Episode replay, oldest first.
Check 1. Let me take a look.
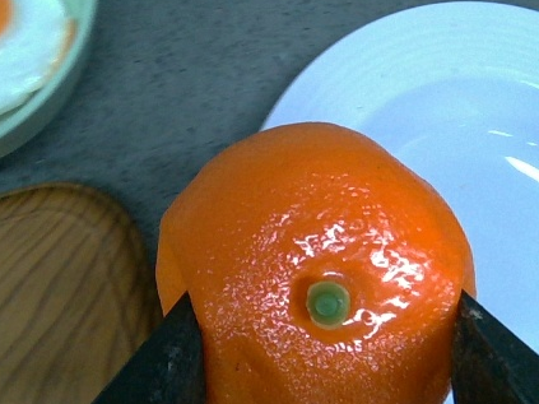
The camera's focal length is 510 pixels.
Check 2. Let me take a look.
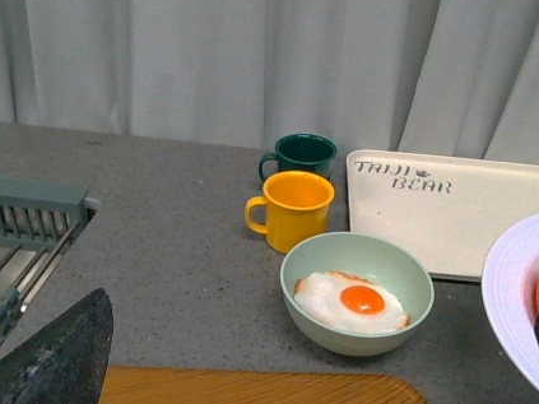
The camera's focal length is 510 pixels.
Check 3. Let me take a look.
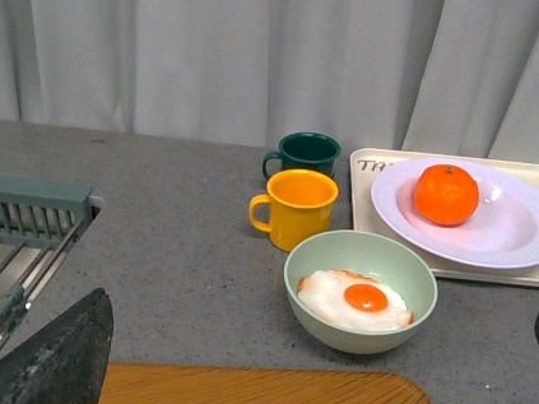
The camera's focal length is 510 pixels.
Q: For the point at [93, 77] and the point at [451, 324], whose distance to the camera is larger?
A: The point at [93, 77] sits farther back.
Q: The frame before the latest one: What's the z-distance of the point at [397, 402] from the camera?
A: Depth: 38.6 centimeters.
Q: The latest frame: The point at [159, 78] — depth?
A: 73.0 centimeters.
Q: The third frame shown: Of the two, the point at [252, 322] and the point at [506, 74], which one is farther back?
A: It would be the point at [506, 74].
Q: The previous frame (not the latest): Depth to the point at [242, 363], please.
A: Around 42.1 centimeters.
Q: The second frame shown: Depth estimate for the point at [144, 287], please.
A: Somewhere near 49.6 centimeters.
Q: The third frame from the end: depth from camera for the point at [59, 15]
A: Around 19.8 centimeters.
